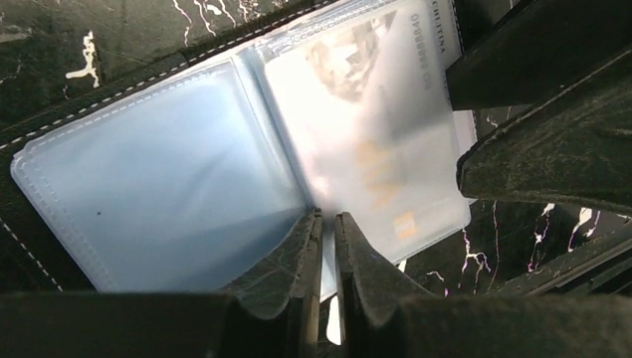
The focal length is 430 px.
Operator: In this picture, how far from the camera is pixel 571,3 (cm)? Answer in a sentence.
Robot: From the viewpoint of this photo, pixel 571,3 is 12.3 cm away.
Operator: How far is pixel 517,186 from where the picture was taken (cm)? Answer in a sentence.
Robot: The camera sees pixel 517,186 at a depth of 11.0 cm.
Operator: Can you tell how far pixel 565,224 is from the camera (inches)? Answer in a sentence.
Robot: Pixel 565,224 sits 9.7 in from the camera.
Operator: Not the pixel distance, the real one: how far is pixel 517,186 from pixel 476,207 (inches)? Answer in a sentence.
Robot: The distance separating pixel 517,186 and pixel 476,207 is roughly 3.6 in.
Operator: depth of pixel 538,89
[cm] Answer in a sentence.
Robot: Pixel 538,89 appears at a camera distance of 14.1 cm.
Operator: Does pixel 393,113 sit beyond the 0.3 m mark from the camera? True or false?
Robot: false
